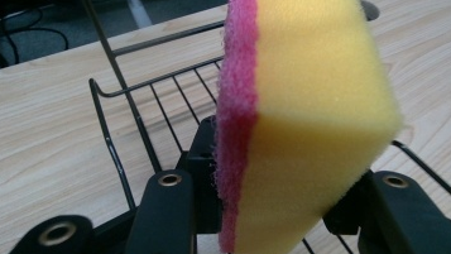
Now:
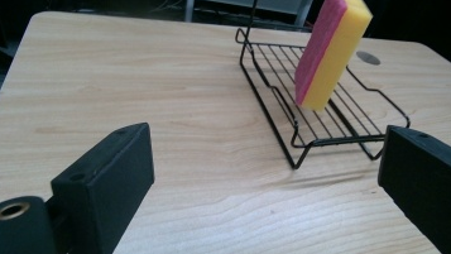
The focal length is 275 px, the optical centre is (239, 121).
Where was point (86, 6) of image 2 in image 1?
[15, 9]
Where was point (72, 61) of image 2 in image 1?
out of view
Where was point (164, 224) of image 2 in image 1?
out of view
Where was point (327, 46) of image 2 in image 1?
[230, 203]
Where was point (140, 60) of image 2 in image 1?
out of view
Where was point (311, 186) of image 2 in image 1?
out of view
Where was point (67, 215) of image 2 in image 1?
on the gripper
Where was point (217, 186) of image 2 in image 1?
out of view
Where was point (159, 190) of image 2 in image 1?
out of view
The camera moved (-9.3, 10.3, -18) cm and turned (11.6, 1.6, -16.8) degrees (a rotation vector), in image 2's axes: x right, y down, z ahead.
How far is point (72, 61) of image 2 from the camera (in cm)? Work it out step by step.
In image 1: out of view, so can't triangulate
Estimated depth ≈ 32.0 cm
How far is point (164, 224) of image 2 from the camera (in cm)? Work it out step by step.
In image 1: out of view, so can't triangulate
Estimated depth ≈ 20.9 cm
